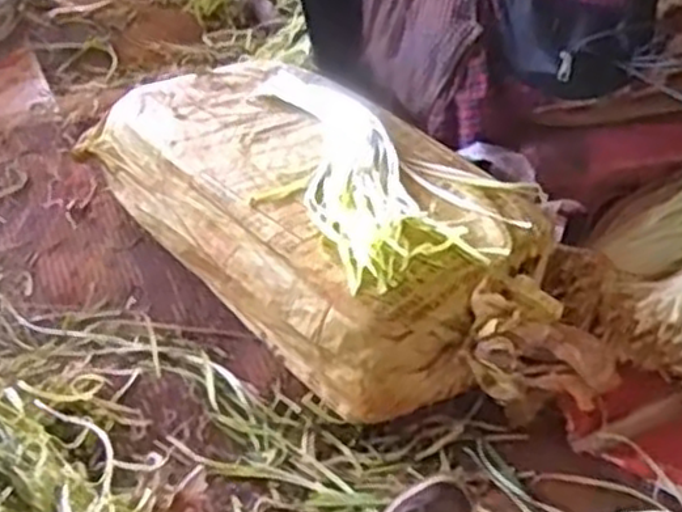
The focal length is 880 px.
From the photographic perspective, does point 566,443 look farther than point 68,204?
No

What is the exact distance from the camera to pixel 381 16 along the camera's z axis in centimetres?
135.1

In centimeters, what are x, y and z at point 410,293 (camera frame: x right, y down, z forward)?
(7.9, 4.2, 104.2)

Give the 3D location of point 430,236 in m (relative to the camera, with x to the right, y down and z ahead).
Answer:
(0.111, -0.026, 1.127)

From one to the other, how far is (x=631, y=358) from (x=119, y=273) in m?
0.727

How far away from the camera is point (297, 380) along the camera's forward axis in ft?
3.765

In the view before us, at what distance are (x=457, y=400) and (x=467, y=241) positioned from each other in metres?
0.200

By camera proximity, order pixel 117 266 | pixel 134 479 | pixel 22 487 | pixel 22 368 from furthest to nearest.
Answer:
pixel 117 266 → pixel 22 368 → pixel 134 479 → pixel 22 487

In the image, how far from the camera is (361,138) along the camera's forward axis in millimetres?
1282

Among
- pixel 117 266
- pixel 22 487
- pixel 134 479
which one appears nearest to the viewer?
pixel 22 487

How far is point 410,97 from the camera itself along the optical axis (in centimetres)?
136.7

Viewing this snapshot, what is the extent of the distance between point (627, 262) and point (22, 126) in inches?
43.33

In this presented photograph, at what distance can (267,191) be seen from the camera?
1.191 m

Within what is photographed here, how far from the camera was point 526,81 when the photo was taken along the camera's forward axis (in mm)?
1264

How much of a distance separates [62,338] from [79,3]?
41.08 inches

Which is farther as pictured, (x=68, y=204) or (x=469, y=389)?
(x=68, y=204)

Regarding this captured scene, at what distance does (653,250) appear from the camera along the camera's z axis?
136.7 cm

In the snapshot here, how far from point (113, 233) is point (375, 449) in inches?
22.21

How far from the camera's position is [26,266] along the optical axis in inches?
51.60

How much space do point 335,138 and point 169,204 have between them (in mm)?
266

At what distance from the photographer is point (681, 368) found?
1176 millimetres

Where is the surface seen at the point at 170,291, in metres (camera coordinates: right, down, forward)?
(-0.246, 0.050, 1.262)

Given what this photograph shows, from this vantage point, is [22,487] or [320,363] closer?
[22,487]
